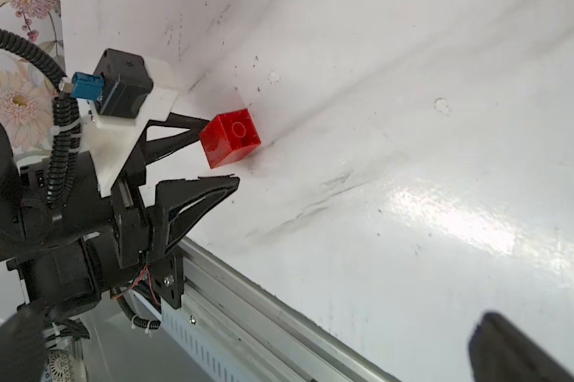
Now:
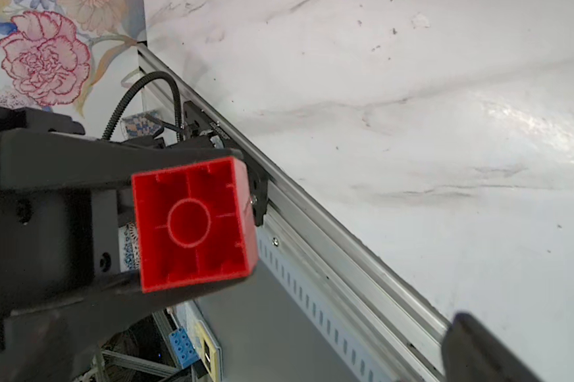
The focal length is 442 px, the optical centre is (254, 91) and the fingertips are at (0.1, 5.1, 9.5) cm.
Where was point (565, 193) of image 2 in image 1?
[377, 182]
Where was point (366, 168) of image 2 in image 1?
[255, 212]
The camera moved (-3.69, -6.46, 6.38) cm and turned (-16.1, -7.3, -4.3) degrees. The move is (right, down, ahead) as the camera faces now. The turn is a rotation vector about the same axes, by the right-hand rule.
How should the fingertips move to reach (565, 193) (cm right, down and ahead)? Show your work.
Same point in image 1: (377, 182)
Lens distortion: small
Corrected for the turn = (377, 182) rotated by (16.1, 7.3, 4.3) degrees = (434, 69)
Parallax in x = 434 − 565 = -131 px
Pixels from centre = 434 − 254 = 180 px
Depth = (focal length × move right − pixels from centre × move ahead) / parallax = (442 × (-3.69) − 180 × 6.38) / (-131) = (-1630.98 − 1148.4) / (-131) = -2779.38 / (-131) = 21.2 cm
Right of the camera ≈ 15.0 cm
Down from the camera ≈ 4.6 cm
From the fingertips = (right, down, depth) − fingertips = (15.0, 4.6, 21.2) − (0.1, 5.1, 9.5) = (14.9, -0.5, 11.7) cm
Between the fingers? no
